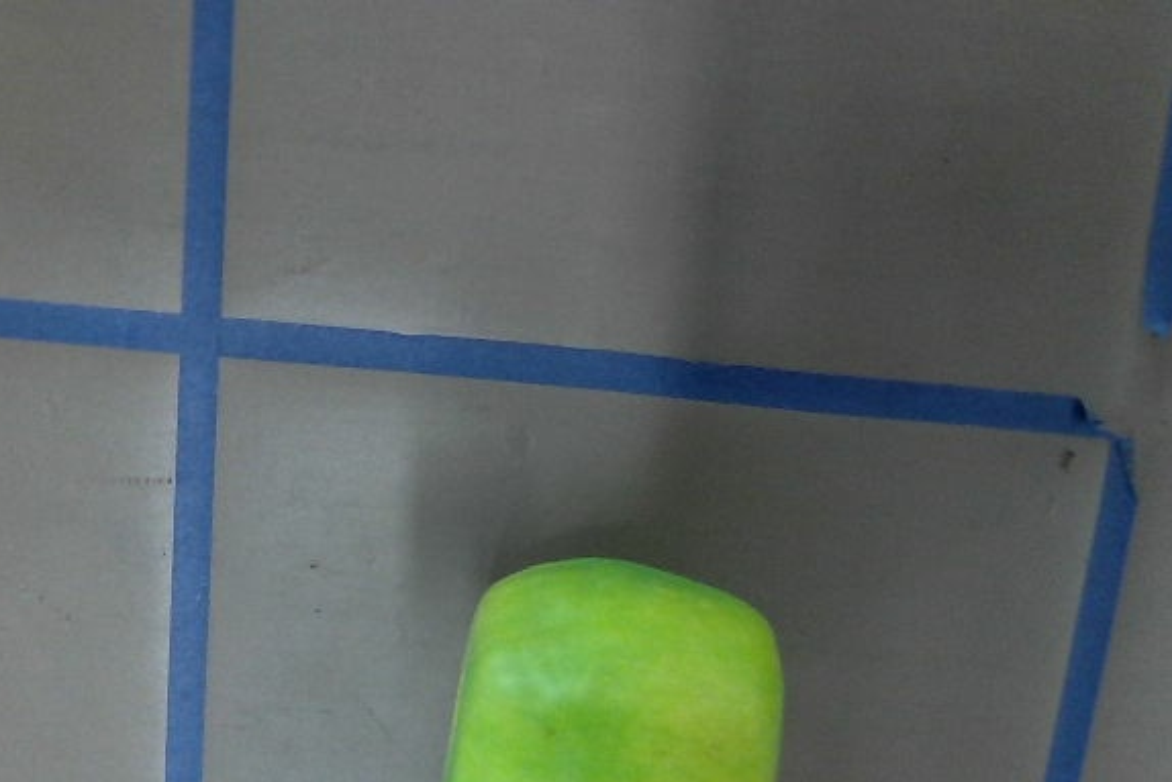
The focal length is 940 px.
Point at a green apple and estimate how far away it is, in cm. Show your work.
Position in the image: (611, 760)
Opposite edges: (456, 715), (776, 769)
Span in the image = sqrt((776 - 456)**2 + (769 - 715)**2) = 325 px
Real span ~ 6.7 cm
Depth = focal length * real span / span in the image = 940 * 6.7 / 325 = 19.4 cm
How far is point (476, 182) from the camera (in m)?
0.23
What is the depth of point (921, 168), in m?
0.23
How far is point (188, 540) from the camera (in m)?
0.25
